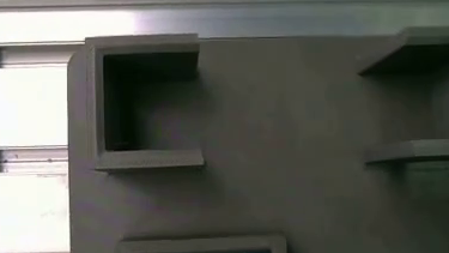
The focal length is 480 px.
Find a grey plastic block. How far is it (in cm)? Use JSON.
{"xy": [447, 82], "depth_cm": 16.4}
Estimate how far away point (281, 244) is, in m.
0.160
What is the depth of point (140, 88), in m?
0.175
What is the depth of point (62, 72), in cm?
18.1
